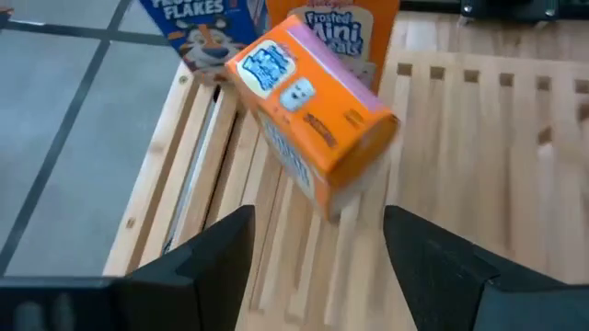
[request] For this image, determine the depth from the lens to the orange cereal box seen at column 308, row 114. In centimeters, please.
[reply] 11.7 cm.
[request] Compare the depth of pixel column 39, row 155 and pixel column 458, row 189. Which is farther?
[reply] Farther: pixel column 39, row 155
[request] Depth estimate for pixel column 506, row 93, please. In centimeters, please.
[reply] The camera is 24.0 cm from pixel column 506, row 93.
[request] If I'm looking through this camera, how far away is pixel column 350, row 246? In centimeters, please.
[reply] About 21.9 cm.
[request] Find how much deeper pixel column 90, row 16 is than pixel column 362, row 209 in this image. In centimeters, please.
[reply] Around 157.0 cm deeper.
